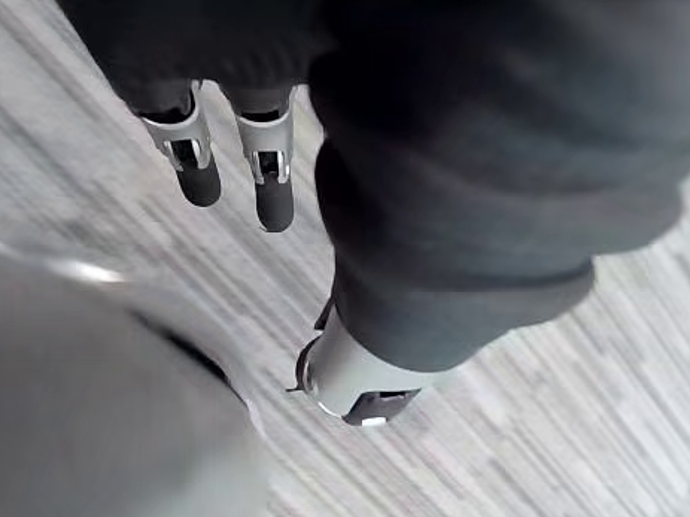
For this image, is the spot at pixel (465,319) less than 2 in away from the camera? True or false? False.
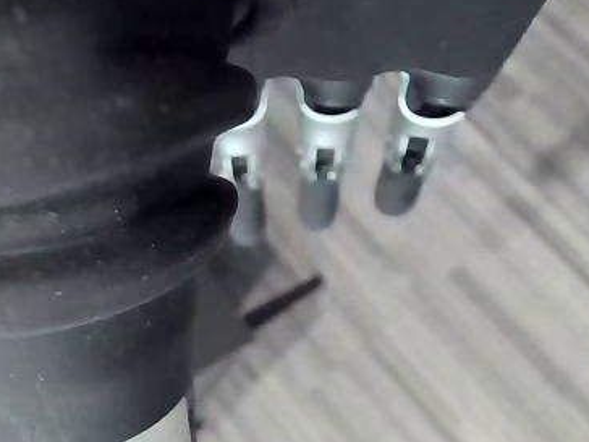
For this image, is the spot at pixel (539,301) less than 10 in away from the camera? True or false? False.
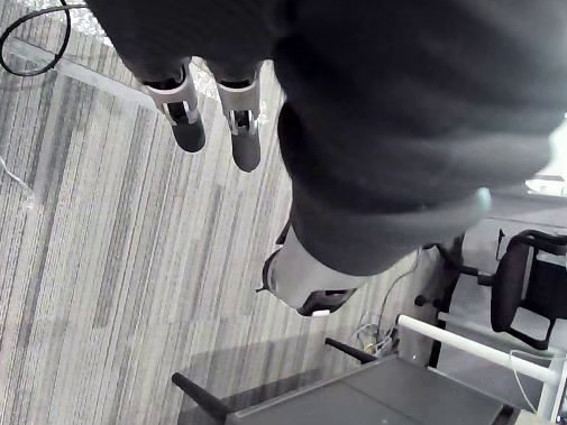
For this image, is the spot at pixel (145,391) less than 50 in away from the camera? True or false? True.
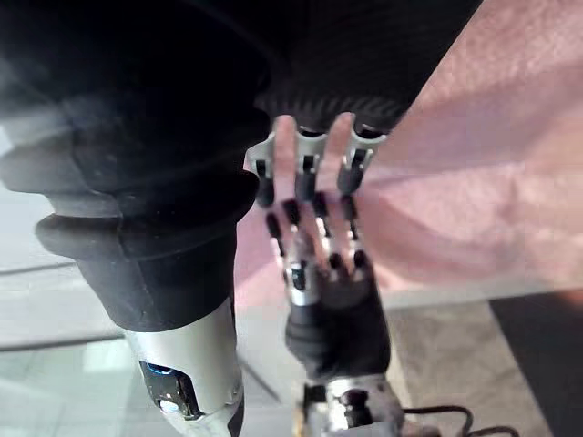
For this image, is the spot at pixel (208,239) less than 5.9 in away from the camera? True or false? True.
